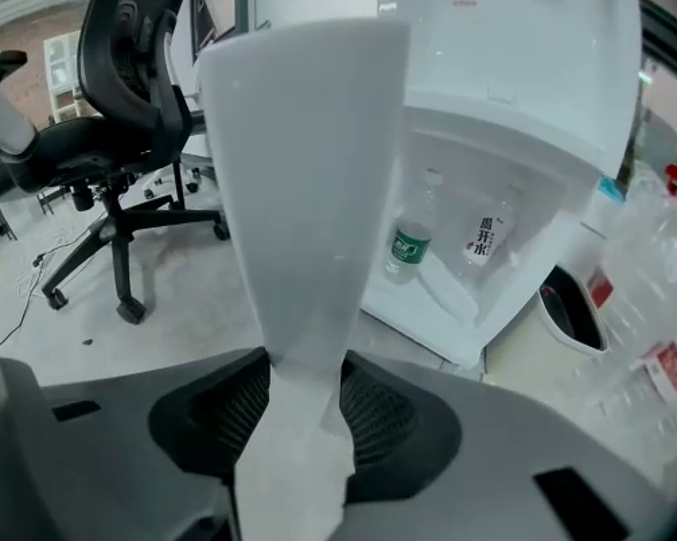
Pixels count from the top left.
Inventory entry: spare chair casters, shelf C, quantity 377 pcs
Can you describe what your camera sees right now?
My gripper's two jaws are holding a long, pale, flat-sided object that widens toward its far end. Beyond it is a white appliance or container with two plastic bottles in it, with more clear bottles piled at the right. A black office chair on wheels stands on the pale floor at the left.
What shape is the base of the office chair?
A star with spreading legs
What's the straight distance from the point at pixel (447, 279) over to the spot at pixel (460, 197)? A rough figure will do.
16 cm
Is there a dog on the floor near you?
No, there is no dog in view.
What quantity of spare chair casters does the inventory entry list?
The entry lists 377 pcs of spare chair casters.
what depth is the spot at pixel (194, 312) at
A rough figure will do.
40 cm
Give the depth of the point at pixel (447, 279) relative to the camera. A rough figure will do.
40 cm
